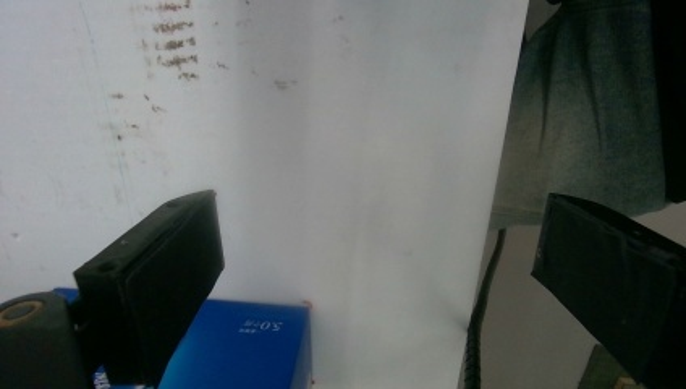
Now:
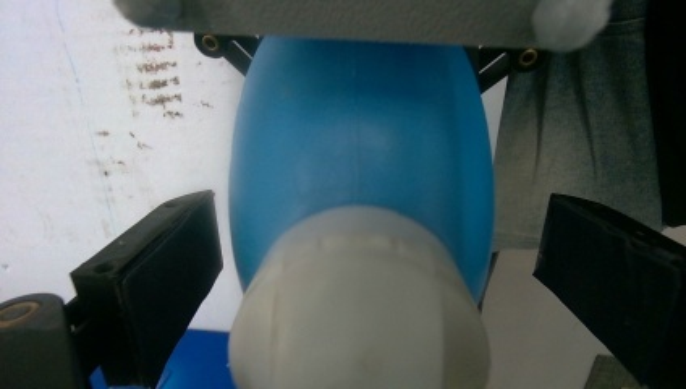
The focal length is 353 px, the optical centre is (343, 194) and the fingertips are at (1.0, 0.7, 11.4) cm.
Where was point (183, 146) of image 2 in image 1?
[198, 109]
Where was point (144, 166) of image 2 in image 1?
[158, 129]
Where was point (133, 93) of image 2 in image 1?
[148, 54]
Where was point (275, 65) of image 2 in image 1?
out of view
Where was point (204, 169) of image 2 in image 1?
[219, 132]
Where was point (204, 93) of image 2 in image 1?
[220, 54]
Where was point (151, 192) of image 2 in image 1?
[164, 156]
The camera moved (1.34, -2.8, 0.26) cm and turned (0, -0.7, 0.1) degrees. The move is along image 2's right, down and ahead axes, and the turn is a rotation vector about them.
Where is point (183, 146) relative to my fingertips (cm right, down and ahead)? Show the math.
Same point in image 1: (198, 109)
Lens distortion: small
Corrected for the turn = (198, 109) rotated by (0, 0.7, -0.1) degrees = (203, 110)
Parallax in y = 110 - 146 = -36 px
Pixels from centre = 110 - 194 = -84 px
Depth = (focal length * move down - pixels from centre * move ahead) / parallax = (353 * (-2.8) - (-84) * 0.26) / (-36) = (-988.4 - (-21.84)) / (-36) = -966.56 / (-36) = 26.8 cm
Right of the camera = (x - centre x) * depth / focal length = (183 - 343) * 26.8 / 353 = -12.1 cm
Down from the camera = (y - centre y) * depth / focal length = (146 - 194) * 26.8 / 353 = -3.6 cm
Offset = (right, down, depth) - fingertips = (-12.1, -3.6, 26.8) - (1.0, 0.7, 11.4) = (-13.1, -4.3, 15.4) cm
Between the fingers? no
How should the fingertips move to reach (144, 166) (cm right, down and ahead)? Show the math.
Same point in image 1: (158, 129)
Lens distortion: small
Corrected for the turn = (158, 129) rotated by (0, 0.7, -0.1) degrees = (163, 130)
Parallax in y = 130 - 166 = -36 px
Pixels from centre = 130 - 194 = -64 px
Depth = (focal length * move down - pixels from centre * move ahead) / parallax = (353 * (-2.8) - (-64) * 0.26) / (-36) = (-988.4 - (-16.64)) / (-36) = -971.76 / (-36) = 27.0 cm
Right of the camera = (x - centre x) * depth / focal length = (144 - 343) * 27.0 / 353 = -15.2 cm
Down from the camera = (y - centre y) * depth / focal length = (166 - 194) * 27.0 / 353 = -2.1 cm
Offset = (right, down, depth) - fingertips = (-15.2, -2.1, 27.0) - (1.0, 0.7, 11.4) = (-16.2, -2.8, 15.6) cm
Between the fingers? no
